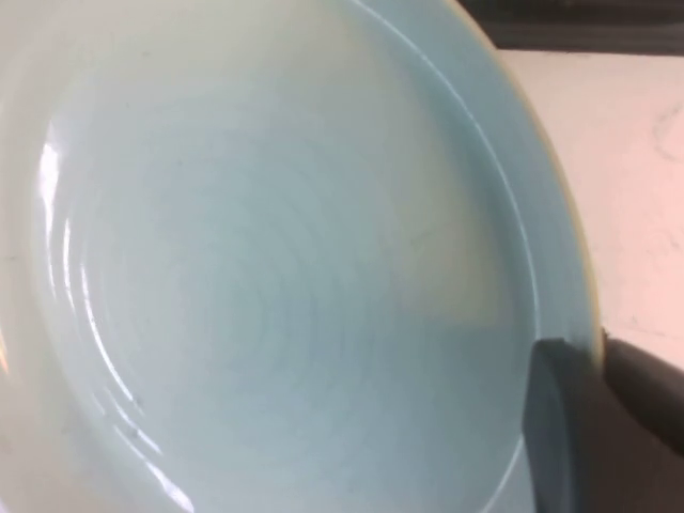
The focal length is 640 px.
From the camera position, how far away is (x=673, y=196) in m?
0.264

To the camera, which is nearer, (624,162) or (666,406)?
(666,406)

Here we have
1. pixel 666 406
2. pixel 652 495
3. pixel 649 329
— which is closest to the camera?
pixel 652 495

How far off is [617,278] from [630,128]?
0.064 meters

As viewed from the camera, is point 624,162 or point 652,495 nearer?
point 652,495

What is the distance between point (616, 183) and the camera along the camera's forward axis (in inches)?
10.83

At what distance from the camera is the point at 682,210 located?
0.262 metres

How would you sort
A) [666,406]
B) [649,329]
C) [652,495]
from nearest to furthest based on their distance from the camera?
[652,495], [666,406], [649,329]

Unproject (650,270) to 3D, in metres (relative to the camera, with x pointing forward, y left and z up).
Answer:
(0.264, -0.129, -0.003)

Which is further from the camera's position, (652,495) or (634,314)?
(634,314)

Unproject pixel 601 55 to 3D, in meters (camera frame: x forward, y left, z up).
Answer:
(0.283, -0.116, 0.091)

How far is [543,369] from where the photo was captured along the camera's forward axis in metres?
0.103

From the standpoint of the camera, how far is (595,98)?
0.930ft

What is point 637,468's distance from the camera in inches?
2.67

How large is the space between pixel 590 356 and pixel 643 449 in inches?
1.31

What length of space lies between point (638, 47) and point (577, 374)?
0.725 feet

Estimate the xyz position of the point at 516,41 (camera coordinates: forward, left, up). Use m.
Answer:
(0.293, -0.082, 0.100)

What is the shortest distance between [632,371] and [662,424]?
0.42 inches

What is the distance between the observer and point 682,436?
8.5cm

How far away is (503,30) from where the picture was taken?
293mm

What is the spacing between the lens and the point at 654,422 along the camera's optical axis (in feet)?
0.296

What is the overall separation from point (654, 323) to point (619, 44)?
0.383 ft
